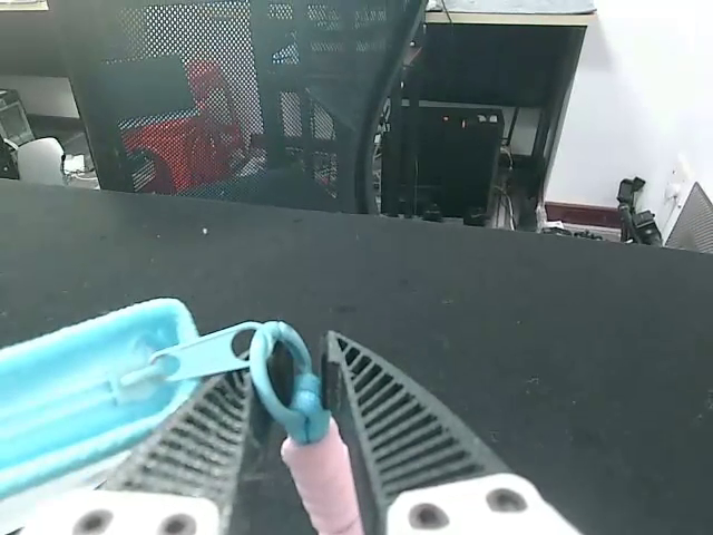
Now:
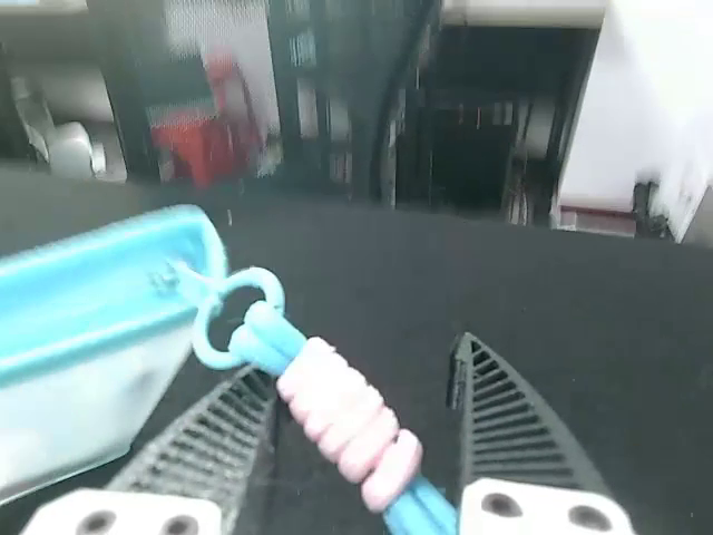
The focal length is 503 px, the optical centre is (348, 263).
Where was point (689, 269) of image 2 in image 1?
[676, 275]
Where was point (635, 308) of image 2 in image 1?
[622, 317]
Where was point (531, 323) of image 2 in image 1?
[517, 336]
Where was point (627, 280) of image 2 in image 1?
[614, 288]
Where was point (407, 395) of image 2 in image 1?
hidden
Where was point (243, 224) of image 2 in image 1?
[221, 235]
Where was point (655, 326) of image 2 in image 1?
[643, 336]
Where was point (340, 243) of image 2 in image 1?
[321, 254]
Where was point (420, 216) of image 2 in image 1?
[403, 224]
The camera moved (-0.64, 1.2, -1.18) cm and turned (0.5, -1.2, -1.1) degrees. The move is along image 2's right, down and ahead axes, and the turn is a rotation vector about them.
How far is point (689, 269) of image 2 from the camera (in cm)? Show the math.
Same point in image 1: (676, 275)
Lens distortion: small
Corrected for the turn = (676, 275) rotated by (-0.5, 1.2, 1.1) degrees = (691, 286)
Disparity in y = 286 - 269 = 17 px
Pixels from centre = 286 - 263 = 23 px
Depth = (focal length × move down - pixels from centre × move ahead) / disparity = (503 × 1.2 - 23 × (-1.18)) / 17 = (603.6 - (-27.14)) / 17 = 630.74 / 17 = 37.1 cm
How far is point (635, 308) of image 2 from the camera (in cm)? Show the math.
Same point in image 1: (622, 317)
Lens distortion: small
Corrected for the turn = (622, 317) rotated by (-0.5, 1.2, 1.1) degrees = (635, 328)
Disparity in y = 328 - 308 = 20 px
Pixels from centre = 328 - 263 = 65 px
Depth = (focal length × move down - pixels from centre × move ahead) / disparity = (503 × 1.2 - 65 × (-1.18)) / 20 = (603.6 - (-76.7)) / 20 = 680.3 / 20 = 34.0 cm
